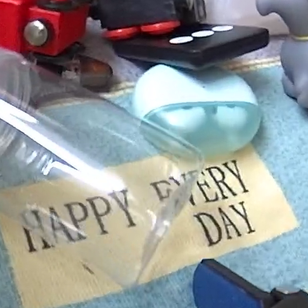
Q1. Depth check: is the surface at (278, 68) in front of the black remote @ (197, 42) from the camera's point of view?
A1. No

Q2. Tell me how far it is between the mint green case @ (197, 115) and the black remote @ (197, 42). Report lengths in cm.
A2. About 3.3 cm

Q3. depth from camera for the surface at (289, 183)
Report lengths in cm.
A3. About 19.5 cm

